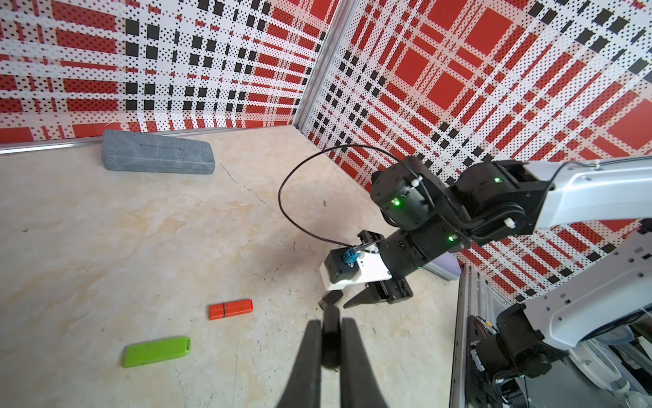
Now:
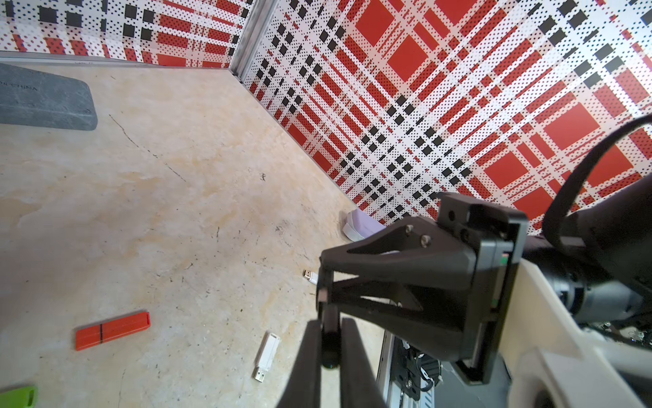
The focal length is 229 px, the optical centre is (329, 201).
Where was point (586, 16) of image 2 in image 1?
[627, 21]
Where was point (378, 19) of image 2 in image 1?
[414, 64]
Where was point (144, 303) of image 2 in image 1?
[248, 293]
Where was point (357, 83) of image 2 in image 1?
[400, 118]
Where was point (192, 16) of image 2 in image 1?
[268, 90]
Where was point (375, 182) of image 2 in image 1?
hidden
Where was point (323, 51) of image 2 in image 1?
[368, 98]
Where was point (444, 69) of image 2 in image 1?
[482, 93]
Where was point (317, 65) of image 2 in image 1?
[363, 110]
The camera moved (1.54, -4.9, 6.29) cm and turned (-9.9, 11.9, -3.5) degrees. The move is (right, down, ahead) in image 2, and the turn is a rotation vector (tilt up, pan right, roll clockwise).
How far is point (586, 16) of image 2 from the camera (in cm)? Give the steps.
In image 1: (627, 21)
Lens distortion: small, but non-square pixels can throw off triangulation
Depth by eye ≈ 43.7 cm
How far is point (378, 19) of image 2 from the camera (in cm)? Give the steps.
In image 1: (414, 64)
Lens distortion: small, but non-square pixels can throw off triangulation
Depth by eye ≈ 55.5 cm
